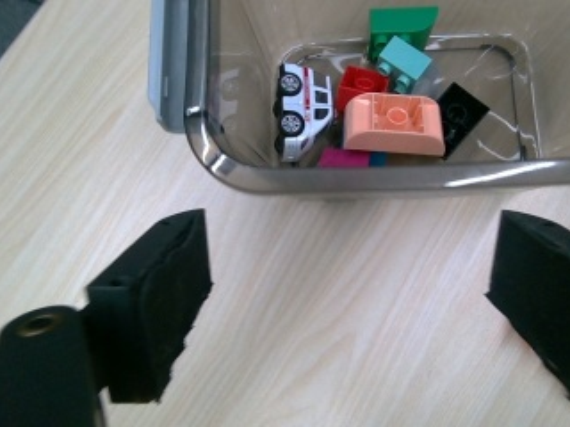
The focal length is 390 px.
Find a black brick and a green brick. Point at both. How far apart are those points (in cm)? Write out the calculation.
Black brick: pixel (460, 111), depth ≈ 26.4 cm
Green brick: pixel (403, 25), depth ≈ 26.6 cm
Difference across the image ≈ 7.1 cm
Depth difference = 26.6 − 26.4 = 0.2 cm
Distance = √(difference across the image² + depth difference²) = √(7.1² + 0.2²) = 7.1 cm
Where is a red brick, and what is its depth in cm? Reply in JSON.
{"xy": [362, 84], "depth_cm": 26.6}
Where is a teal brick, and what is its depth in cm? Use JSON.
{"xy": [403, 61], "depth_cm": 26.2}
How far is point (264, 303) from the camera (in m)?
0.280
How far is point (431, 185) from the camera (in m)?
0.156
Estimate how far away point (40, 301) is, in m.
0.289
